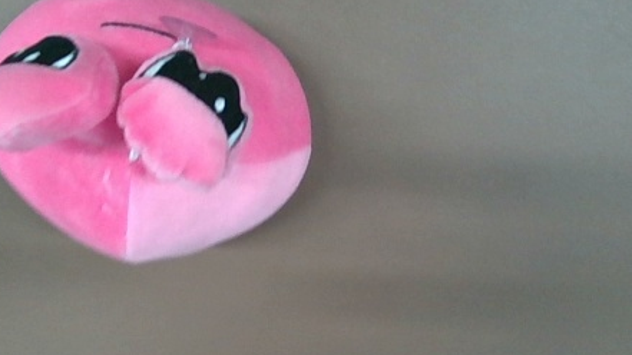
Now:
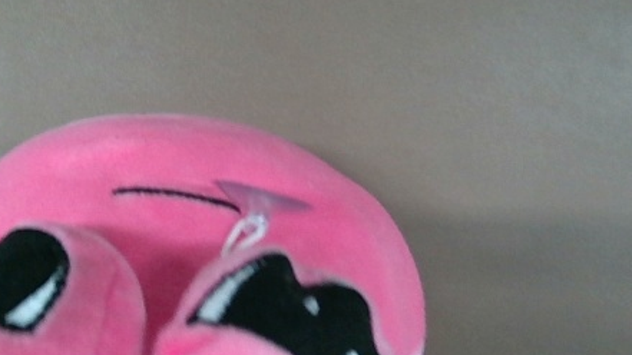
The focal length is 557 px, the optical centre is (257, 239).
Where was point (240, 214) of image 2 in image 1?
[176, 40]
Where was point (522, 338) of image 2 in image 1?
[398, 170]
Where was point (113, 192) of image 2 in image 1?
[101, 25]
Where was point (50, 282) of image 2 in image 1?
[70, 54]
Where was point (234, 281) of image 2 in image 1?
[163, 61]
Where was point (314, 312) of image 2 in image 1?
[202, 78]
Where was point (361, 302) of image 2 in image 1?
[233, 82]
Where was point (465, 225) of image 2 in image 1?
[359, 83]
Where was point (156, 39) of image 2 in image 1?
out of view
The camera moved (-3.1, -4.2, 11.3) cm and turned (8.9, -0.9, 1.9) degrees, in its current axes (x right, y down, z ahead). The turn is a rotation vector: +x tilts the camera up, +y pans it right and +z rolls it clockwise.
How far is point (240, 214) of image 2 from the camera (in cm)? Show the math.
Match in image 1: (176, 40)
Lens distortion: small
Corrected for the turn = (176, 40) rotated by (-8.9, 0.9, -1.9) degrees = (183, 136)
Shift in y = 136 − 214 = -78 px
Pixels from centre = 136 − 239 = -103 px
Depth = (focal length × move down − pixels from centre × move ahead) ÷ shift = (557 × (-4.2) − (-103) × 11.3) ÷ (-78) = (-2339.4 − (-1163.9)) ÷ (-78) = -1175.5 ÷ (-78) = 15.1 cm
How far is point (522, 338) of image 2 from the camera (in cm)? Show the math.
Match in image 1: (398, 170)
Lens distortion: small
Corrected for the turn = (398, 170) rotated by (-8.9, 0.9, -1.9) degrees = (405, 252)
Shift in x = 405 − 522 = -117 px
Pixels from centre = 405 − 257 = 148 px
Depth = (focal length × move right − pixels from centre × move ahead) ÷ shift = (557 × (-3.1) − 148 × 11.3) ÷ (-117) = (-1726.7 − 1672.4) ÷ (-117) = -3399.1 ÷ (-117) = 29.1 cm
